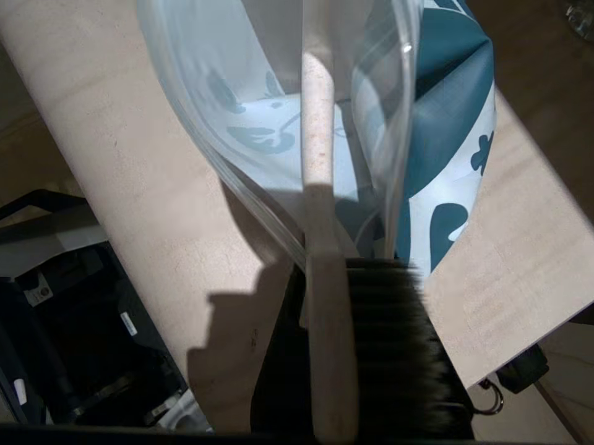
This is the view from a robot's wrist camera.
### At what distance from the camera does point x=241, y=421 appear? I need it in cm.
18.1 cm

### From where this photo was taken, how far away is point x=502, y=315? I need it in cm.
18.5 cm

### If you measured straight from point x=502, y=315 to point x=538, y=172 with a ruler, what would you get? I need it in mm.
74 mm

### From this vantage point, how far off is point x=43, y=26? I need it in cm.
20.2 cm

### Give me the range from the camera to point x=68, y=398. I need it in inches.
16.7 in

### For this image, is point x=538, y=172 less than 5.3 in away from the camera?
nope

